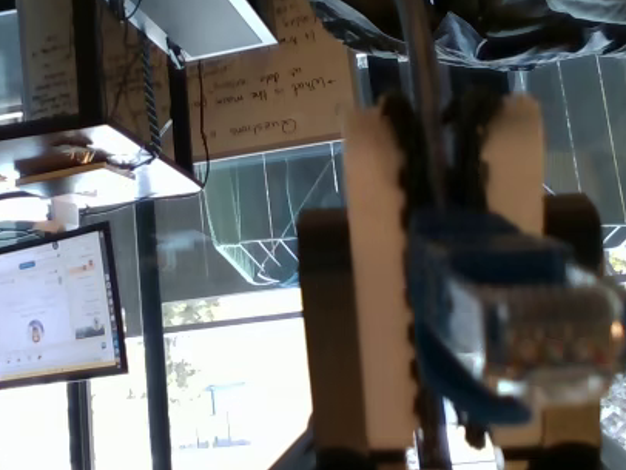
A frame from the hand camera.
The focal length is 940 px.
proximity winner the spot at (137,171) vs the spot at (3,145) ... spot at (3,145)
distance camera to the spot at (82,335) (feet) ... 6.5
the spot at (137,171) → the spot at (245,381) length (feet) ... 3.5
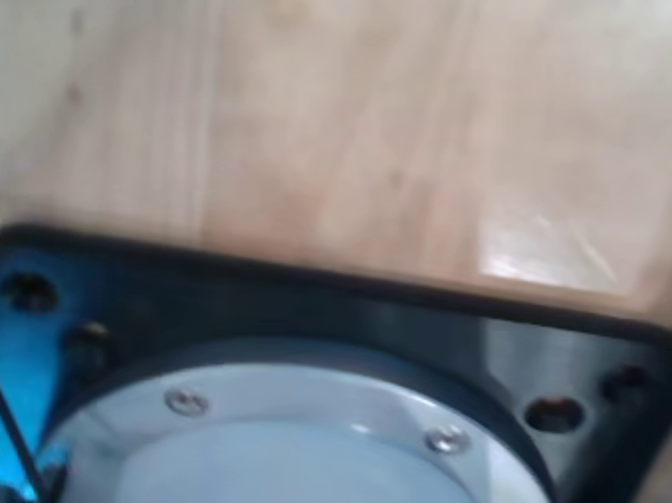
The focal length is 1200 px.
distance camera to the spot at (52,412) (feet) ... 0.8
the spot at (619,262) → the black plate seen at (589,402) length (feet) ... 0.1
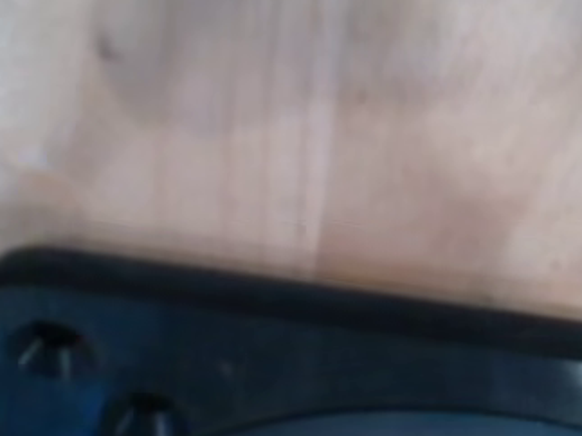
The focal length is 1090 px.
distance camera to the spot at (395,72) (feet) ... 0.4
